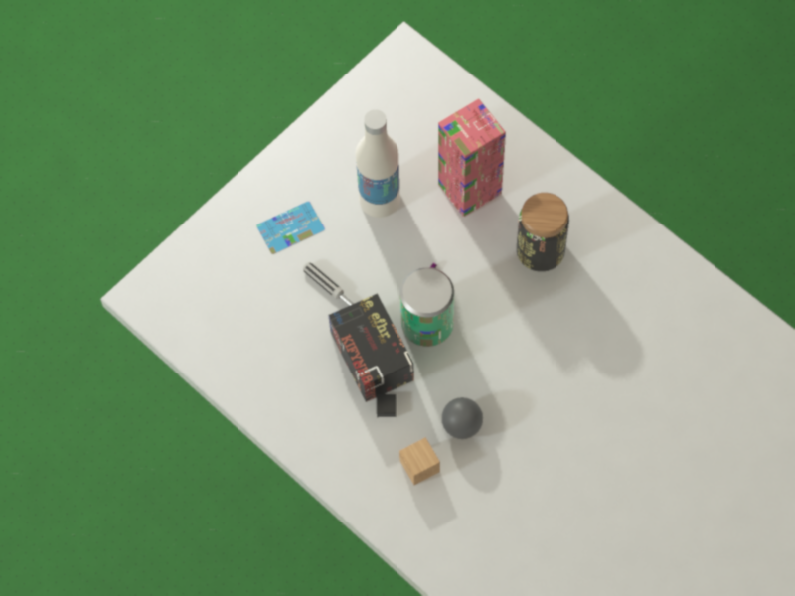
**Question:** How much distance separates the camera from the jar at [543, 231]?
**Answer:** 2.65m

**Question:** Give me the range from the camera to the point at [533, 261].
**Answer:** 2.73m

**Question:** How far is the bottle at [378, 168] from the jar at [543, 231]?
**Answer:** 0.24m

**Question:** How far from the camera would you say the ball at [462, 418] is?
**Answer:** 2.61m

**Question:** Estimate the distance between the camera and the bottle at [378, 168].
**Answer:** 2.67m

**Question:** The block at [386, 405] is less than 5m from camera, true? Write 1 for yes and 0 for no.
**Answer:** 1

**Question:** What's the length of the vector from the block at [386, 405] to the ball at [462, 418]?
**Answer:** 0.12m

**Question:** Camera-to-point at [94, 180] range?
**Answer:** 3.64m

